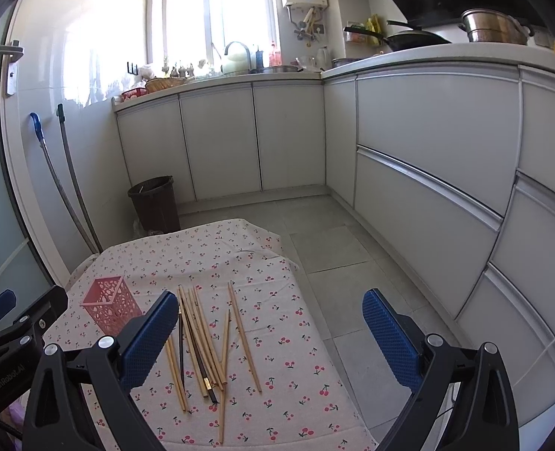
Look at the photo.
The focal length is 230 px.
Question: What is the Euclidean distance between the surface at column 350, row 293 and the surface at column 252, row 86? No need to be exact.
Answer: about 43 inches

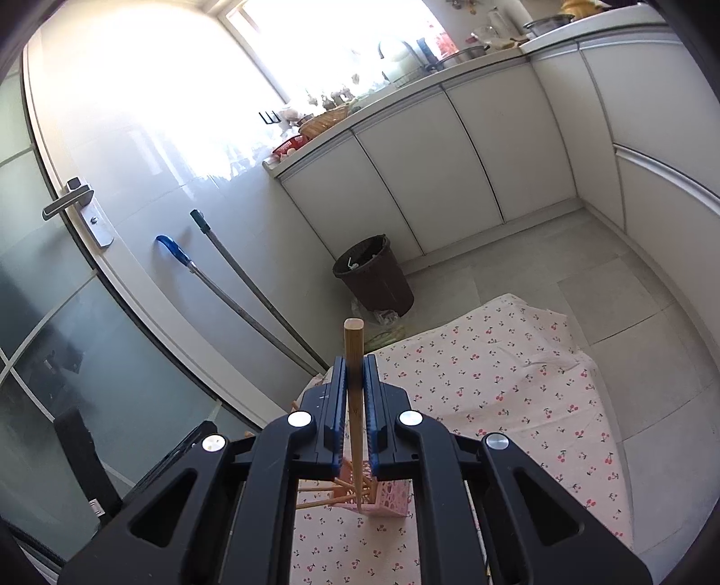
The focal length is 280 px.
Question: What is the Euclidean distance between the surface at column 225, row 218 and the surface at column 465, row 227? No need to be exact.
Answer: about 37 inches

